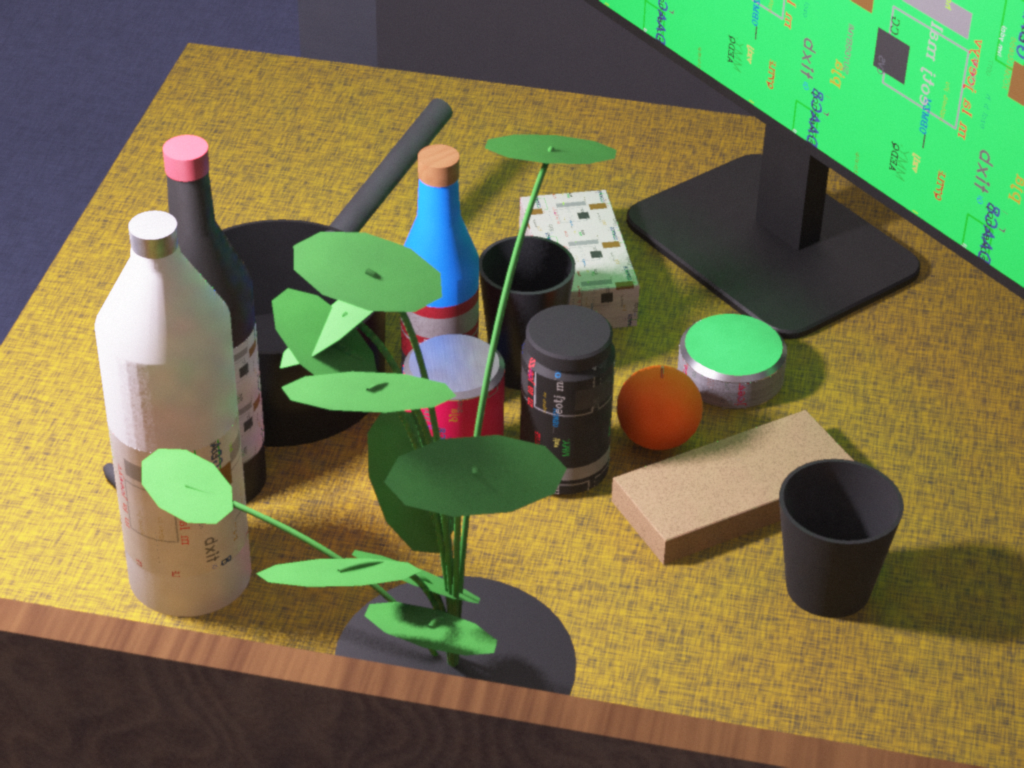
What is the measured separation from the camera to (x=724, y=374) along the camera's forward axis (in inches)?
69.12

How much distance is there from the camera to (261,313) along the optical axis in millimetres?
1852

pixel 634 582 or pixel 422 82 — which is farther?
pixel 422 82

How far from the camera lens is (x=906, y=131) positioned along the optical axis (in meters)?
1.73

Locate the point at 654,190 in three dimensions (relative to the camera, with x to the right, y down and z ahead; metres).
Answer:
(0.127, -0.172, 2.003)

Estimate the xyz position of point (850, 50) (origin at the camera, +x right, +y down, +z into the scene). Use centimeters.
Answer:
(26.3, -25.9, 175.0)

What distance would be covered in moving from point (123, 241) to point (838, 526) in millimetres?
683

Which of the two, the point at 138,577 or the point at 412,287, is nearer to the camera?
the point at 412,287

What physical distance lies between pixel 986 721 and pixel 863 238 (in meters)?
0.54

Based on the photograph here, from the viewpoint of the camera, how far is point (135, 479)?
1520 millimetres

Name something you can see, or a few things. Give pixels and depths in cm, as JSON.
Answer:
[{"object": "cup", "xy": [836, 514], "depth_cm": 162.7}, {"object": "box", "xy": [591, 250], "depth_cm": 186.2}]

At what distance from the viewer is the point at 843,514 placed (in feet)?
5.33

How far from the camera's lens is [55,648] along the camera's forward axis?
1.06 meters

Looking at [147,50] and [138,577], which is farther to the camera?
[147,50]

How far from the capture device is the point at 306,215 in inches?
77.42

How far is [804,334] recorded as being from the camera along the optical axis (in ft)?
6.05

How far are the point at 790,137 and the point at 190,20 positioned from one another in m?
1.98

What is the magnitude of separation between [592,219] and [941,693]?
54.2 cm
